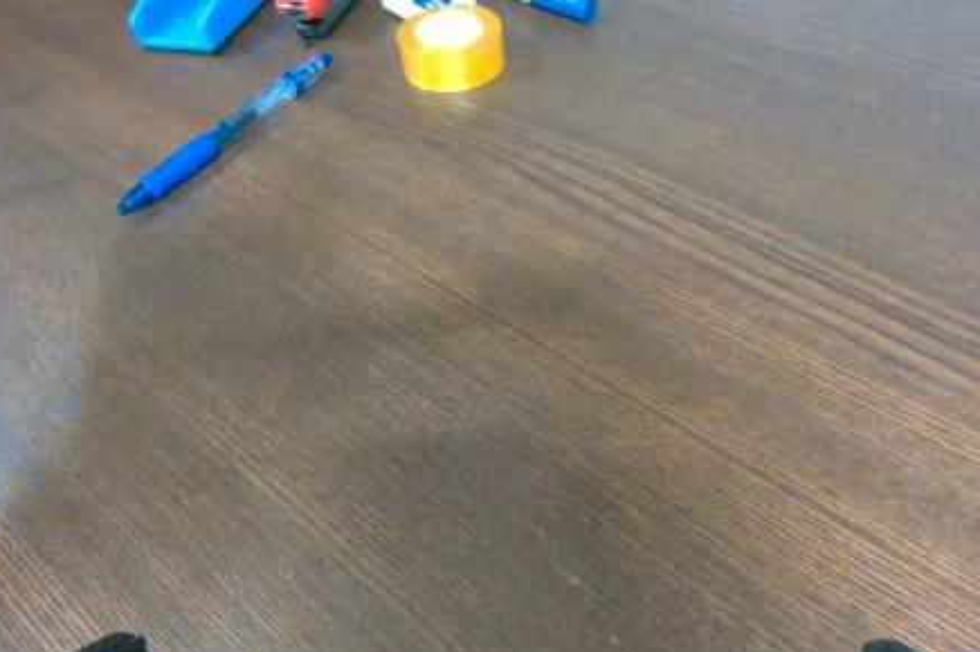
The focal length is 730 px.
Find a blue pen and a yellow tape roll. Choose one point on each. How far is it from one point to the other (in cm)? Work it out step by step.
Blue pen: pixel (205, 147), depth ≈ 35.0 cm
Yellow tape roll: pixel (450, 37), depth ≈ 37.3 cm
Offset in the image plane ≈ 13.3 cm
Depth offset = 37.3 - 35.0 = 2.3 cm
Distance = sqrt(offset in the image plane^2 + depth offset^2) = sqrt(13.3^2 + 2.3^2) = 13.5 cm
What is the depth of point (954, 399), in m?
0.240
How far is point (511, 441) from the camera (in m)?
0.245
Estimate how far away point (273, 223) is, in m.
0.324
